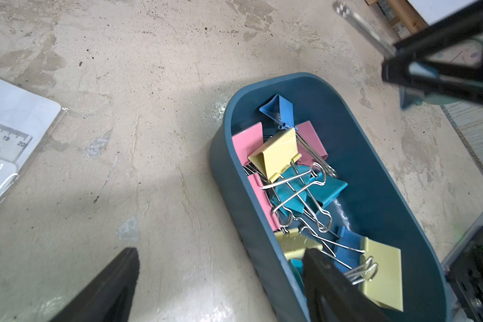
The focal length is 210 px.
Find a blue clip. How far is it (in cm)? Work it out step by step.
Pixel: (277, 109)
Edges: (269, 101), (294, 124)
Apparent size = sqrt((294 - 269)**2 + (124 - 101)**2) = 34 px
True size ~ 3.8 cm
Distance = focal length * true size / apparent size = 210 * 3.8 / 34 = 23.5 cm
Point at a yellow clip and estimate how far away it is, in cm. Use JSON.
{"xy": [271, 157], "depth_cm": 20.4}
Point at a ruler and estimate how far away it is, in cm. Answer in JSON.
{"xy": [3, 146], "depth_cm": 14.3}
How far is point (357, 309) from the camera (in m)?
0.064
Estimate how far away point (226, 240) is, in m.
0.186
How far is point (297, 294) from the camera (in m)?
0.127
